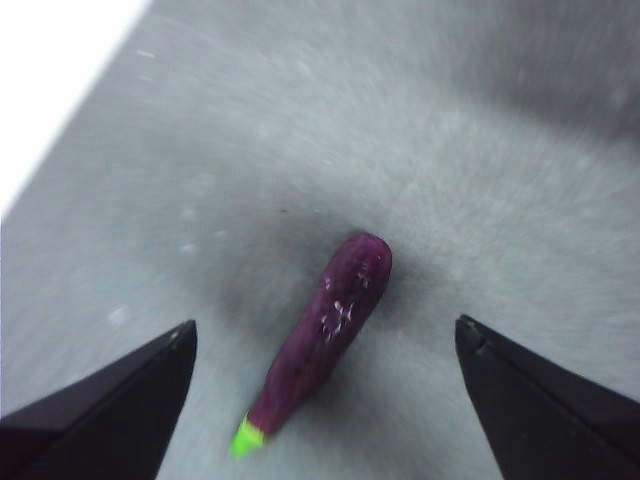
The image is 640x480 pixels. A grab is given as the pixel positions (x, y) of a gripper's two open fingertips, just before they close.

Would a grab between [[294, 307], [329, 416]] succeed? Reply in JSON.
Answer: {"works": true}

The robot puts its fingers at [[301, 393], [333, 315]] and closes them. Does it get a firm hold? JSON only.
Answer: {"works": false, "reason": "too_narrow"}

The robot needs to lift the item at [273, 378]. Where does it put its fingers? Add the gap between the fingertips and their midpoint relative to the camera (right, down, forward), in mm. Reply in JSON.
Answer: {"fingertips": [[287, 331], [350, 377]], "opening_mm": 57, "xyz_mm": [-7, 78, 315]}

